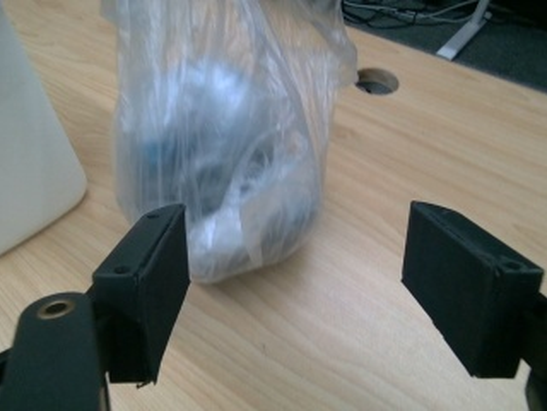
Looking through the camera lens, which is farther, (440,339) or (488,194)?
(488,194)

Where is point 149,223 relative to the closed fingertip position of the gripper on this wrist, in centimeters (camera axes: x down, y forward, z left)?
(-0.2, -2.2, 3.7)

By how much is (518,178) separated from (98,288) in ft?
1.145

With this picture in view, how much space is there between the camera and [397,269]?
26.4 cm

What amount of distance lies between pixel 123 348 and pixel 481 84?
0.442 meters

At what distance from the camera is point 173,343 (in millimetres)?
231

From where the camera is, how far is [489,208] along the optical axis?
11.74 inches

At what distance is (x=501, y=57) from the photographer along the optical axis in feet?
5.374

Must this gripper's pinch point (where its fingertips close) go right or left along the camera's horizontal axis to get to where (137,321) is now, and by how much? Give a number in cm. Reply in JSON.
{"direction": "left", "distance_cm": 3.2}

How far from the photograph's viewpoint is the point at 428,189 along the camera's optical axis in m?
0.310

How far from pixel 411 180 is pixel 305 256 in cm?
11.8

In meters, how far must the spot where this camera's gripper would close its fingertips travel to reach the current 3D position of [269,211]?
0.085

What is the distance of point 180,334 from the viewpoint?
0.768 ft

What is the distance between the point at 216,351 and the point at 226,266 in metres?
0.066

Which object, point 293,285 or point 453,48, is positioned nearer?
point 293,285

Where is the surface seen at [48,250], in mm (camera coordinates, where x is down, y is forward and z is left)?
(33, 267, 165)

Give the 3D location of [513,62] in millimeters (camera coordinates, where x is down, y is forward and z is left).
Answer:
(-617, 1614, -1037)

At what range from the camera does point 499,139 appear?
0.347m

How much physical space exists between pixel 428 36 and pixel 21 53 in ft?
6.209

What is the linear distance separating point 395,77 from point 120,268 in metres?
0.401

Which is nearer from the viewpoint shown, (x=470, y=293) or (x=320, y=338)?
(x=470, y=293)

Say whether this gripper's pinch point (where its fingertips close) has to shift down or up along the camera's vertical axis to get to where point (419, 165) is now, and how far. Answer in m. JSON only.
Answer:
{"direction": "up", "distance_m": 0.041}

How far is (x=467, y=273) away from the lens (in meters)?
0.077

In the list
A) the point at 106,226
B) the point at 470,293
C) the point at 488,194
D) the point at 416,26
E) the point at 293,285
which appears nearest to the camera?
the point at 470,293

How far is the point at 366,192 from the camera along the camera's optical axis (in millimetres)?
306

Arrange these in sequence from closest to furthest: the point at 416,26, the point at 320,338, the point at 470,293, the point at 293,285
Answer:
the point at 470,293 → the point at 320,338 → the point at 293,285 → the point at 416,26

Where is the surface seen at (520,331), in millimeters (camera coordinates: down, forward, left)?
(24, 71, -47)
